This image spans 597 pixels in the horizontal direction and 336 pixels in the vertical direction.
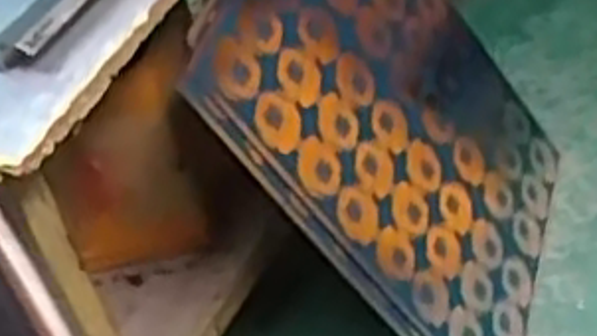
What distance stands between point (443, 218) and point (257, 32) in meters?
0.301

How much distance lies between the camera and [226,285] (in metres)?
1.154

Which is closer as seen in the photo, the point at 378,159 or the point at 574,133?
the point at 378,159

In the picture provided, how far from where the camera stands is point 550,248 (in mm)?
1298

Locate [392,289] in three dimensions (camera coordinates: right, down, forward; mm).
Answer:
(84, 109, 1085)

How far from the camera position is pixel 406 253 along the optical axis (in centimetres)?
111.5

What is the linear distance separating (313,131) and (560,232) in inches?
15.75

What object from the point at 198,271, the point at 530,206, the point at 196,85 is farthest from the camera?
the point at 530,206

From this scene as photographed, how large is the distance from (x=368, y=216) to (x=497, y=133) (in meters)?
0.271

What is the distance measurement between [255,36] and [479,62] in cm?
37.9

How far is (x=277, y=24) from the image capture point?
1.021 metres

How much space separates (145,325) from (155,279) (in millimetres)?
48

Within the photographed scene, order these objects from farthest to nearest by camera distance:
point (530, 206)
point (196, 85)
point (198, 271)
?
point (530, 206), point (198, 271), point (196, 85)

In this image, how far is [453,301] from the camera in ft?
3.805

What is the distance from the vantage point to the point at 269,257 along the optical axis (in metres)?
1.170

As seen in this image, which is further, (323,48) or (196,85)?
(323,48)

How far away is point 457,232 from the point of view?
1.198 metres

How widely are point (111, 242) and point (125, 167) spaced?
0.092 metres

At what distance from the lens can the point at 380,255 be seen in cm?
107.5

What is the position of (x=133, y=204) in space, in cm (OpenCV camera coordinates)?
(-15.0, 3.3, 112.9)

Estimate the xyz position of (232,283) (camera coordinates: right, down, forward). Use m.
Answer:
(-0.062, 0.109, 1.159)

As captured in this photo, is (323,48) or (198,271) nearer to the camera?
(323,48)

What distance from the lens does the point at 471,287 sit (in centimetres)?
118.8
